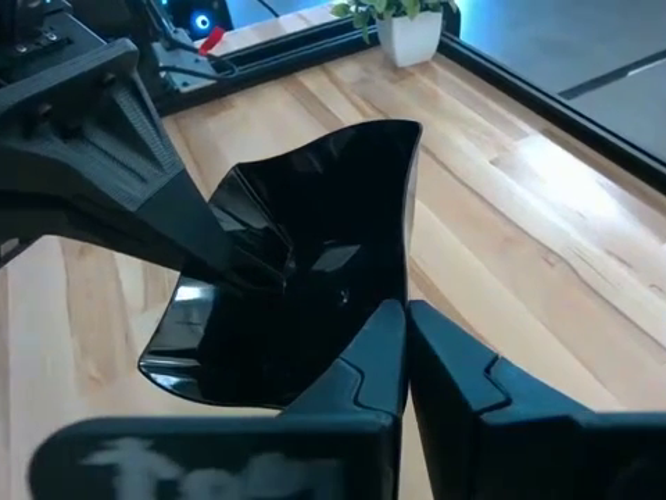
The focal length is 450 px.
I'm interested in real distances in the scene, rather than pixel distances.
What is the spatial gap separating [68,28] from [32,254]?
356mm

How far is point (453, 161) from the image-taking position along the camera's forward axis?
0.45 metres

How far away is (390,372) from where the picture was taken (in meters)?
0.07

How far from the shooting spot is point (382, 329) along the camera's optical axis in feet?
0.29

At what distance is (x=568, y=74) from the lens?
2.11 meters

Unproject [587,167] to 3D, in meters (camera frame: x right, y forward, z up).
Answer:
(0.245, 0.414, 0.080)

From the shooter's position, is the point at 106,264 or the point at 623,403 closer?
the point at 623,403

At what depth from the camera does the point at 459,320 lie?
12.84 inches

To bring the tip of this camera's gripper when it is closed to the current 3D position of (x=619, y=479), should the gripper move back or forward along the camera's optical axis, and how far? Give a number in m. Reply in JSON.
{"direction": "back", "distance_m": 0.074}

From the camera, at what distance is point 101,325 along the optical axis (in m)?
0.37

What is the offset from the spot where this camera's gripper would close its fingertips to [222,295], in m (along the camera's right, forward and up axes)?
(-0.060, 0.061, 0.001)

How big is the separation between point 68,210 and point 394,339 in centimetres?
12.3

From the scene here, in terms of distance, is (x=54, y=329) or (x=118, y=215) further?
(x=54, y=329)

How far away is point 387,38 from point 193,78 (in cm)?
24.8

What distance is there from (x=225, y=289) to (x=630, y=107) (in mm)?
2276

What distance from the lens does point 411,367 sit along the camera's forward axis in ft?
0.30

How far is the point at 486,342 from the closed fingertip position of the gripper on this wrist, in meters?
0.23

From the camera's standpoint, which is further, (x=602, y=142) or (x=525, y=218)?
(x=602, y=142)

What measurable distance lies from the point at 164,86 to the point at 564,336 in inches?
20.28

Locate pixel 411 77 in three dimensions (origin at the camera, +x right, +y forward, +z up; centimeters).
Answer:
(10.0, 56.5, 21.9)

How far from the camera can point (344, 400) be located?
6.2 centimetres

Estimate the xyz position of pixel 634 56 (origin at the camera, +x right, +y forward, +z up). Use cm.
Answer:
(153.0, 214.1, 98.2)

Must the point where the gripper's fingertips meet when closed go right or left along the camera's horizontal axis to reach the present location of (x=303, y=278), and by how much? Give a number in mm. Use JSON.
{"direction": "left", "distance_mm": 31}

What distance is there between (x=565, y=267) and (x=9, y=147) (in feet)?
1.14

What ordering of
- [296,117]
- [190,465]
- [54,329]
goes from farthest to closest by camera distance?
[296,117], [54,329], [190,465]

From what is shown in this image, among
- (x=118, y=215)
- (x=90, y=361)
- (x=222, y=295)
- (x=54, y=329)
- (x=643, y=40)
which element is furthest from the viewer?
(x=643, y=40)

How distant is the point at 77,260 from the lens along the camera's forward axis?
421mm
